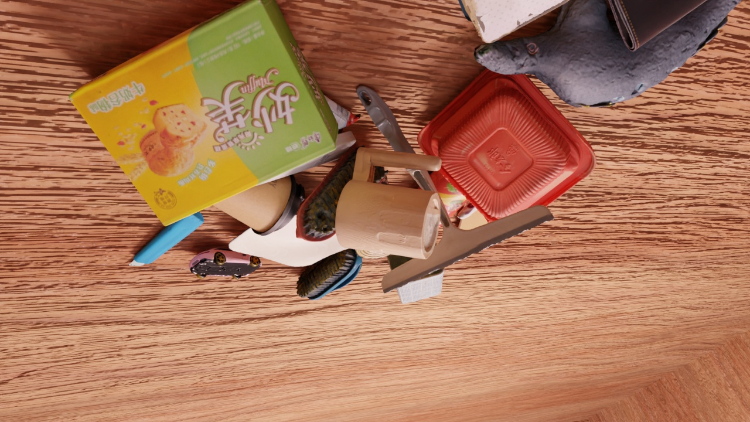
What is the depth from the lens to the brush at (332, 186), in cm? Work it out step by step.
Edges: (301, 238), (377, 166)
Real size parallel to the image plane ≈ 13.8 cm
Size in the image = √((377 − 301)² + (238 − 166)²) = 105 px
Focal length ≈ 540 px
Distance = focal length × real size / size in the image = 540 × 13.8 / 105 = 71.0 cm
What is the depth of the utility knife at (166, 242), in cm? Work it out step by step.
Edges: (130, 265), (200, 212)
Real size parallel to the image plane ≈ 12.7 cm
Size in the image = √((200 − 130)² + (265 − 212)²) = 88 px
Distance = focal length × real size / size in the image = 540 × 12.7 / 88 = 77.9 cm
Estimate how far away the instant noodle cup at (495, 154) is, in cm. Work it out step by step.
Edges: (458, 95), (555, 199)
Real size parallel to the image plane ≈ 17.9 cm
Size in the image = √((555 − 458)² + (199 − 95)²) = 142 px
Distance = focal length × real size / size in the image = 540 × 17.9 / 142 = 68.1 cm
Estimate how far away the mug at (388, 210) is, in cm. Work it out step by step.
Edges: (388, 151), (388, 254)
Real size parallel to the image plane ≈ 12.2 cm
Size in the image = 254 − 151 = 103 px
Distance = focal length × real size / size in the image = 540 × 12.2 / 103 = 64.0 cm
